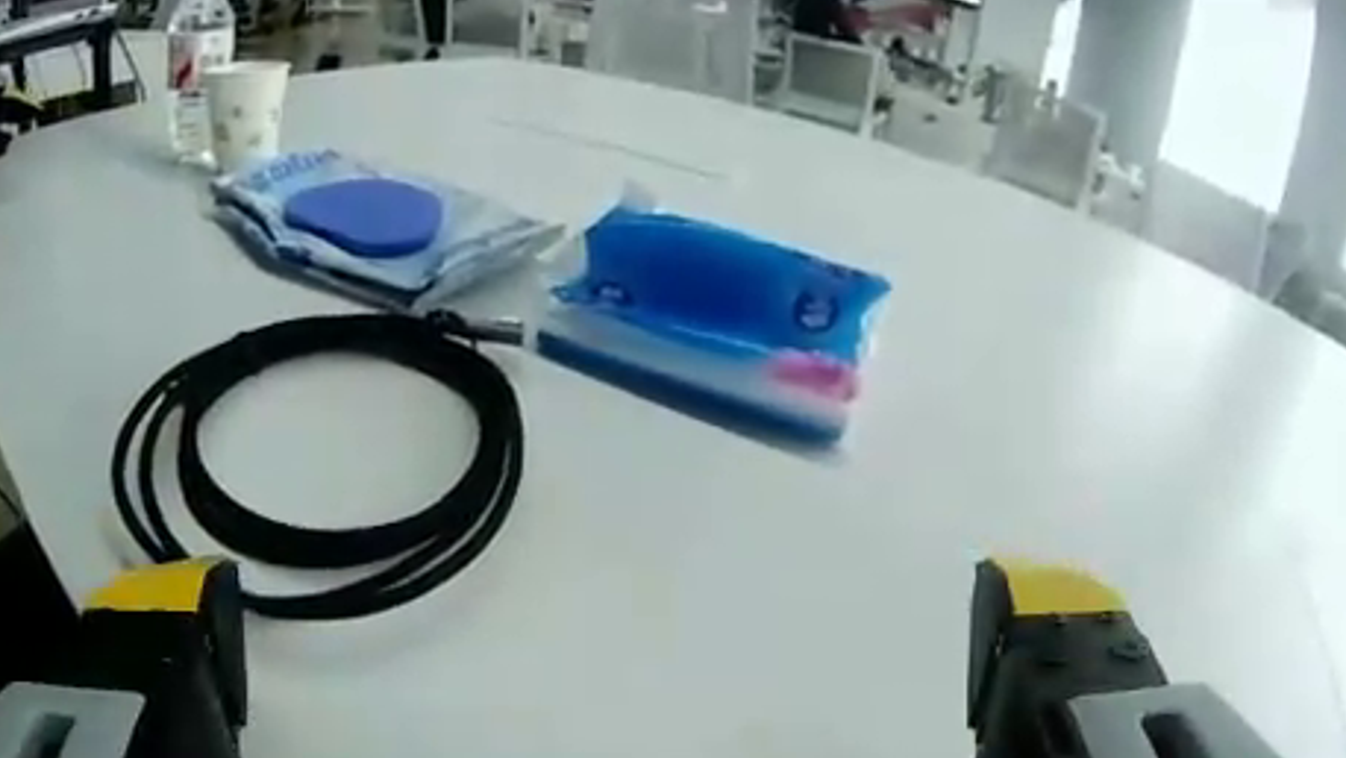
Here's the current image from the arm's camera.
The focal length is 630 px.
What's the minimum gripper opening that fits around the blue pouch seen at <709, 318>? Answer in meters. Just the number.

0.075

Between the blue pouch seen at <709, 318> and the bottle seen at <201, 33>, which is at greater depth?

bottle

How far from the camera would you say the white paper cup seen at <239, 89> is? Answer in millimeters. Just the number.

392

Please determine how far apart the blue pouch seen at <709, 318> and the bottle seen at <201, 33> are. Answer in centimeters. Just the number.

45.7

